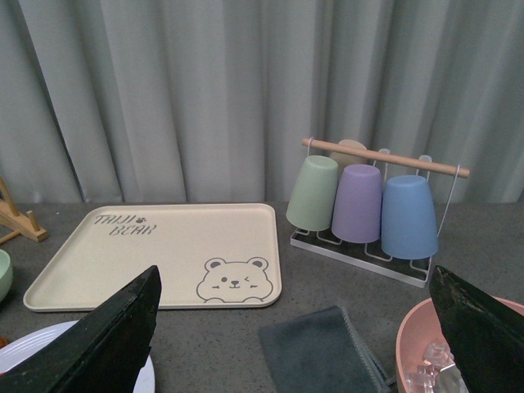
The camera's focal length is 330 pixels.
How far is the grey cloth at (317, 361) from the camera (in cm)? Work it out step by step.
True size ≈ 12.2 cm
Edges: (272, 375), (367, 347)
Size in pixels = √((367 - 272)² + (375 - 347)²) = 99 px
Depth = focal length × true size / size in pixels = 330 × 12.2 / 99 = 40.7 cm
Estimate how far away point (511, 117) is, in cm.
64.6
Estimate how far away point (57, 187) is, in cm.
70.5
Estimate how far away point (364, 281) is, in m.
0.510
